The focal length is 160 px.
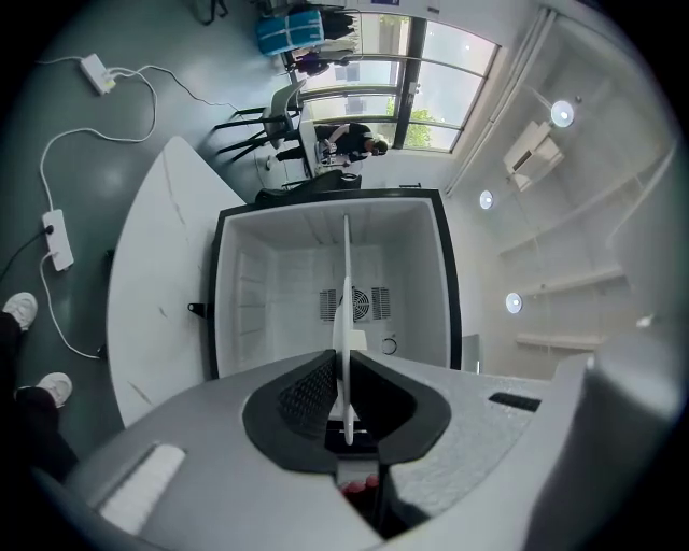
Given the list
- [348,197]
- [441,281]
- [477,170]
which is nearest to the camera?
[441,281]

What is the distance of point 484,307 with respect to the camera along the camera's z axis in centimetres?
369.2

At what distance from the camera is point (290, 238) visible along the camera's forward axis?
0.392m

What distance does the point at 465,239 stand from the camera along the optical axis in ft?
13.565

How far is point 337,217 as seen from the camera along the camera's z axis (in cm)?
32.0

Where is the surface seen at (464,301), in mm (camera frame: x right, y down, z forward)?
(3361, 820, 3883)

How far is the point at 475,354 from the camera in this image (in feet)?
11.881

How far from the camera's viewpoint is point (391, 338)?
1.334 ft

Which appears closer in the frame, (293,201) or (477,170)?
(293,201)

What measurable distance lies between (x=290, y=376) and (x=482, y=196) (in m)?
5.375

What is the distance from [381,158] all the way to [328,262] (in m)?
4.709

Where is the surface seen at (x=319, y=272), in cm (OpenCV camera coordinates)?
(-6.7, 0.1, 44.1)

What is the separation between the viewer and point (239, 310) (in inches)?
12.26

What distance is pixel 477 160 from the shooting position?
3.080 m

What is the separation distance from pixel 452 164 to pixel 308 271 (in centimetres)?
556.9

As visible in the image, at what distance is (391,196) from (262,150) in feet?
8.244

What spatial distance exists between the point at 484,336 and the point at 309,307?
212.75 inches

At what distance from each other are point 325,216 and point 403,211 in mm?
154

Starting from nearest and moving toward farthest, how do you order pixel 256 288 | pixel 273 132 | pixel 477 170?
pixel 256 288 < pixel 273 132 < pixel 477 170

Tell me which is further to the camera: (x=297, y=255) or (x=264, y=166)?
(x=264, y=166)

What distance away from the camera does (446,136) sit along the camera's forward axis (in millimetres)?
3033

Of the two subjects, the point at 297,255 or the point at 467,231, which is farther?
the point at 467,231

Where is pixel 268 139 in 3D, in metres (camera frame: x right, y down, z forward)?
(-0.633, -1.124, 1.067)
